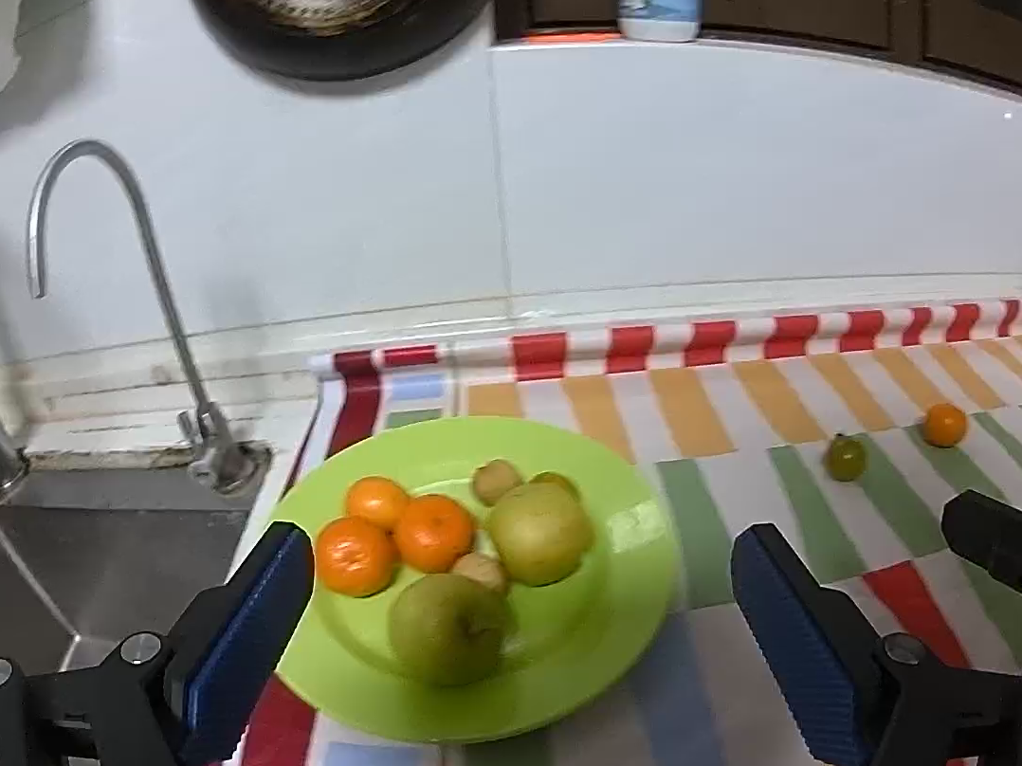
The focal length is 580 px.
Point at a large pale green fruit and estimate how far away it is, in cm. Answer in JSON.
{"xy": [541, 529], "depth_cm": 25.9}
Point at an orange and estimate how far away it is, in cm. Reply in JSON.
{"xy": [352, 550], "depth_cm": 26.1}
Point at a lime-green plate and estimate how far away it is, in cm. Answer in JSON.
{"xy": [578, 631], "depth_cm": 24.5}
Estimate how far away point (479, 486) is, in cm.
32.1
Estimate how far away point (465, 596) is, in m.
0.225
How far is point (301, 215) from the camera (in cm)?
39.5
